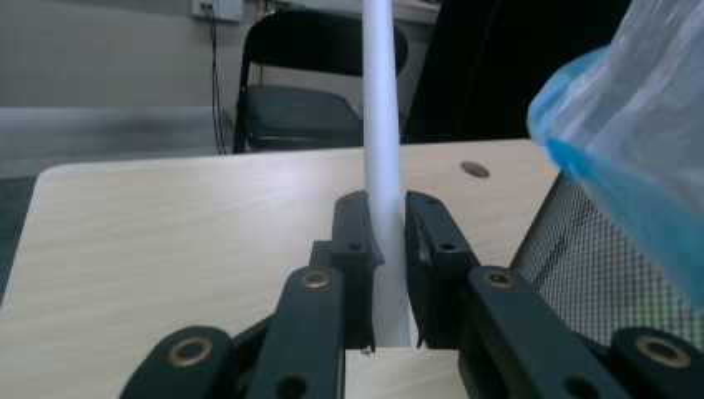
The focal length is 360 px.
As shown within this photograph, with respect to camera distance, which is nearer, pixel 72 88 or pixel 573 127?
pixel 573 127

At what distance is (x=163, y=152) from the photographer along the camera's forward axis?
4.995ft

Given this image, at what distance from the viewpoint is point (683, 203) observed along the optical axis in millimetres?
120

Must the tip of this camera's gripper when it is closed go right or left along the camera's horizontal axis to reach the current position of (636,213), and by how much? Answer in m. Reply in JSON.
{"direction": "right", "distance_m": 0.099}

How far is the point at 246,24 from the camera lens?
1.318 m

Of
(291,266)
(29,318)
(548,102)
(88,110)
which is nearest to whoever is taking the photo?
(548,102)

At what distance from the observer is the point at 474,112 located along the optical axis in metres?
1.695

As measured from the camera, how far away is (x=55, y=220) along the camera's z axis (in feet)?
1.029

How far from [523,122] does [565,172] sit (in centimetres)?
156.3

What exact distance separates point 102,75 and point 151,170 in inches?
43.40

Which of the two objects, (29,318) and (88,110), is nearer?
(29,318)

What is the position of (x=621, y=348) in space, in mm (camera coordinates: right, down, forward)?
(42, 23, 56)

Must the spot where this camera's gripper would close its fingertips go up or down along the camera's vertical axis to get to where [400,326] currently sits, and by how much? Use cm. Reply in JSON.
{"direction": "down", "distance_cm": 2.5}

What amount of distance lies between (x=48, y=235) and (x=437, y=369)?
0.337m

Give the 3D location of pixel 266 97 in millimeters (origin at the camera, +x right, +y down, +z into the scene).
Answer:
(-279, -338, 1195)

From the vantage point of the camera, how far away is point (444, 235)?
0.081 meters

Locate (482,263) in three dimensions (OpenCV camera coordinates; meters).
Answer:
(0.144, 0.070, 0.391)

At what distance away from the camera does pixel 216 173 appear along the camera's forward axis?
16.52 inches

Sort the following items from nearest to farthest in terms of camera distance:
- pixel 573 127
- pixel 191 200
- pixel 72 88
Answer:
1. pixel 573 127
2. pixel 191 200
3. pixel 72 88

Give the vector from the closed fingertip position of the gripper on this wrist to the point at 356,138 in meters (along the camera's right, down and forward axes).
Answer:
(0.007, -0.197, 1.029)

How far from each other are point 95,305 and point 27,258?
75 mm

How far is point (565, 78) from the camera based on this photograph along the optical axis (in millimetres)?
214

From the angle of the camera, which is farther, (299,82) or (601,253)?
(299,82)

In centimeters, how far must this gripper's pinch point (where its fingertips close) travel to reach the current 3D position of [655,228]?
10.1

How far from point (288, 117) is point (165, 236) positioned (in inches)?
32.85

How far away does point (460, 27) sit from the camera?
4.692 feet

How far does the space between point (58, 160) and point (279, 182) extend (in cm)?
138.5
